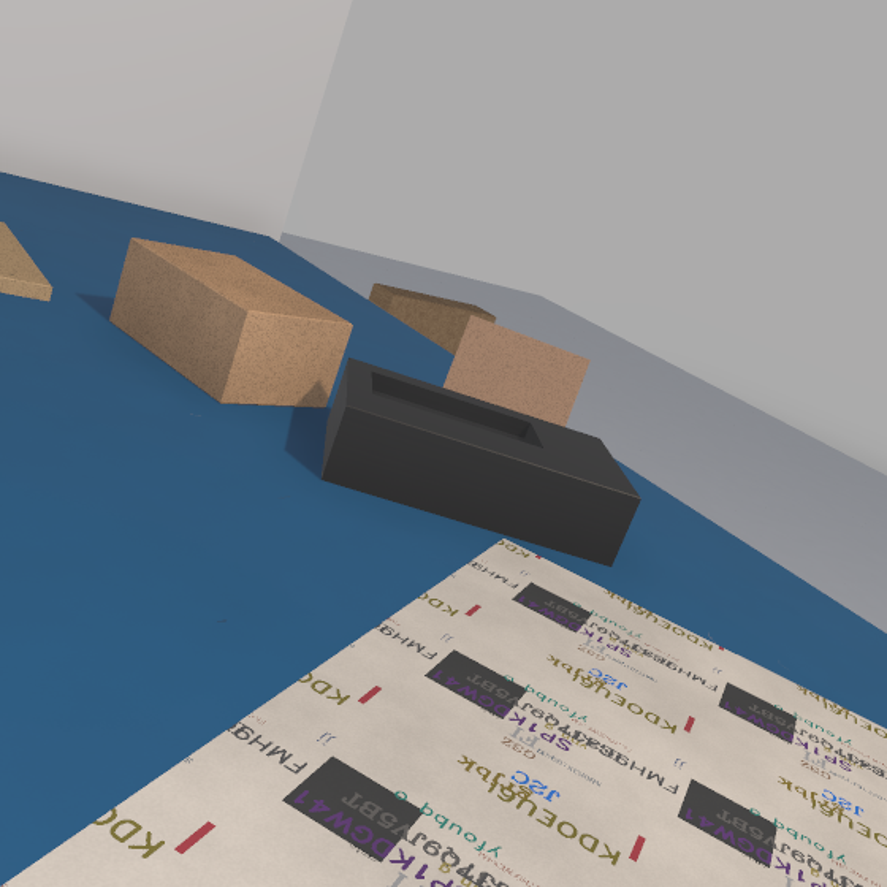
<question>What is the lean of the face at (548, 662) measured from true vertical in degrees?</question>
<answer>90°</answer>
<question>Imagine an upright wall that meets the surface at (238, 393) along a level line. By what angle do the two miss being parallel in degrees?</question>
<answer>0°</answer>
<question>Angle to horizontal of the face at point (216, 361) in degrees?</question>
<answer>90°</answer>
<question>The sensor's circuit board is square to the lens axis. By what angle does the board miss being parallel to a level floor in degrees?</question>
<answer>74°</answer>
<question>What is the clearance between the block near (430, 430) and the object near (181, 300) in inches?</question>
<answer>0.7 inches</answer>
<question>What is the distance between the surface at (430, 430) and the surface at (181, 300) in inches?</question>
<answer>6.1 inches</answer>
